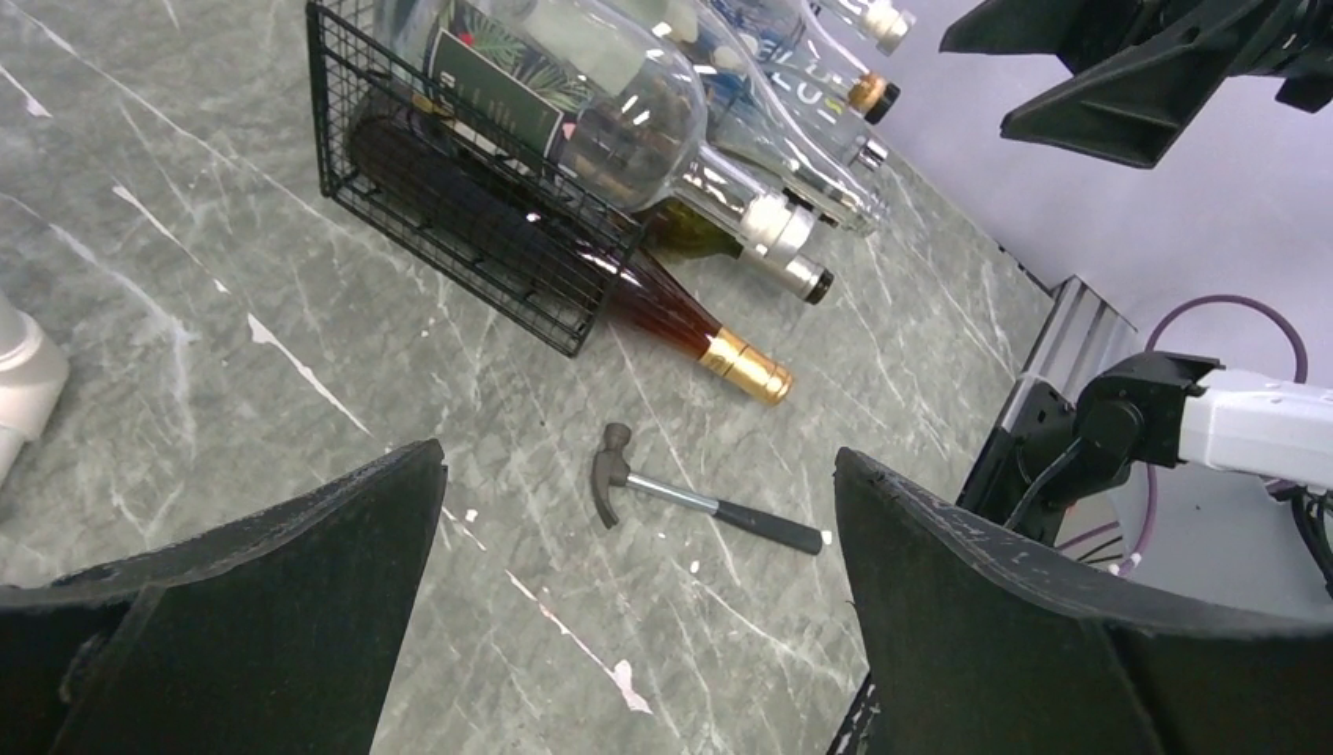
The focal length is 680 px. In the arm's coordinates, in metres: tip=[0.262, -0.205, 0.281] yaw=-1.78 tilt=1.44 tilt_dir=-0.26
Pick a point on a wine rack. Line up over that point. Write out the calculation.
Wine rack: at (543, 291)
Spot straight below the gripper: (477, 653)
Error right in the image ≈ 0.005 m
Error up in the image ≈ 0.219 m
Image right, in the arm's axes = (cos(yaw), sin(yaw)) = (cos(-1.78), sin(-1.78)) = (-0.208, -0.978)
Image up, in the arm's axes = (-sin(yaw), cos(yaw)) = (0.978, -0.208)
Move = error right × image right + error up × image up = 0.005 × (-0.208, -0.978) + 0.219 × (0.978, -0.208) = (0.213, -0.050) m
Goal = tip + move = (0.262, -0.205) + (0.213, -0.050) = (0.475, -0.255) m
Length of the move = √(0.213² + (-0.050)²) = 0.219 m
Already lined up (within 0.02 m)? 0.219 ≥ 0.02, so no
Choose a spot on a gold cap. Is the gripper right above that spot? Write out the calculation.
Gold cap: at (733, 357)
Spot straight below the gripper: (477, 653)
Error right in the image ≈ 0.132 m
Error up in the image ≈ 0.187 m
Image right, in the arm's axes = (cos(yaw), sin(yaw)) = (cos(-1.78), sin(-1.78)) = (-0.208, -0.978)
Image up, in the arm's axes = (-sin(yaw), cos(yaw)) = (0.978, -0.208)
Move = error right × image right + error up × image up = 0.132 × (-0.208, -0.978) + 0.187 × (0.978, -0.208) = (0.155, -0.168) m
Goal = tip + move = (0.262, -0.205) + (0.155, -0.168) = (0.417, -0.373) m
Length of the move = √(0.155² + (-0.168)²) = 0.229 m
Lined up (within 0.02 m)? 0.229 ≥ 0.02, so no
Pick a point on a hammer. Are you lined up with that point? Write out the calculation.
Hammer: at (613, 475)
Spot straight below the gripper: (477, 653)
Error right in the image ≈ 0.065 m
Error up in the image ≈ 0.107 m
Image right, in the arm's axes = (cos(yaw), sin(yaw)) = (cos(-1.78), sin(-1.78)) = (-0.208, -0.978)
Image up, in the arm's axes = (-sin(yaw), cos(yaw)) = (0.978, -0.208)
Move = error right × image right + error up × image up = 0.065 × (-0.208, -0.978) + 0.107 × (0.978, -0.208) = (0.091, -0.086) m
Goal = tip + move = (0.262, -0.205) + (0.091, -0.086) = (0.353, -0.291) m
Length of the move = √(0.091² + (-0.086)²) = 0.125 m
Lined up (within 0.02 m)? 0.125 ≥ 0.02, so no
